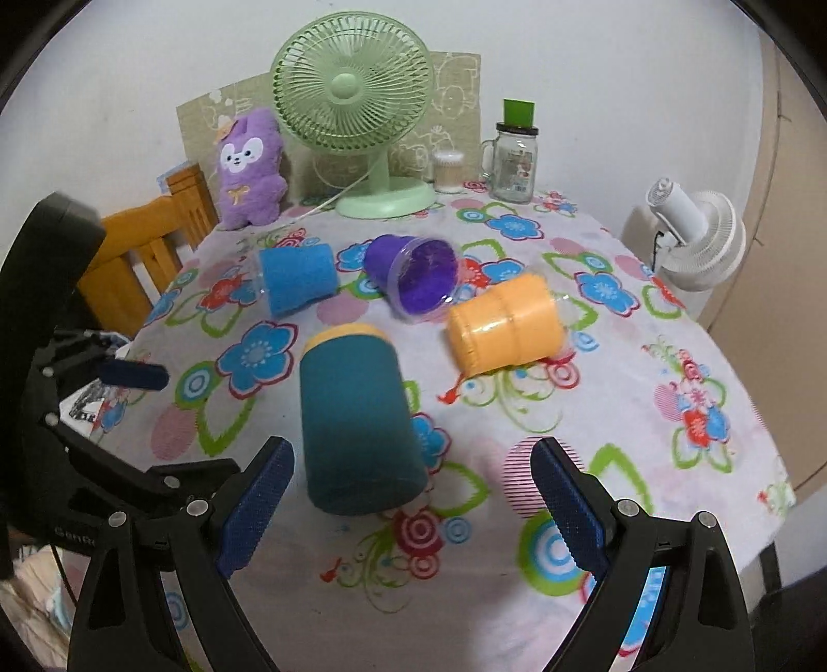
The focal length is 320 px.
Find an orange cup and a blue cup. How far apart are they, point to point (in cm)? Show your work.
Orange cup: at (509, 325), depth: about 20.4 cm
Blue cup: at (297, 276), depth: about 27.4 cm
Difference in the image plane: about 17.8 cm
Depth difference = 27.4 - 20.4 = 7.0 cm
Straight-line distance = sqrt(difference in the image plane^2 + depth difference^2) = sqrt(17.8^2 + 7.0^2) = 19.1 cm
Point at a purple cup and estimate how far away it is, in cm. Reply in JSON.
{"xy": [417, 271], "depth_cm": 30.4}
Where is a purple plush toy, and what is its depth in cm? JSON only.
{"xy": [254, 187], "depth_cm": 44.6}
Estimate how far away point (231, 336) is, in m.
0.291
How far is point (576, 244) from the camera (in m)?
0.388
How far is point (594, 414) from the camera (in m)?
0.208
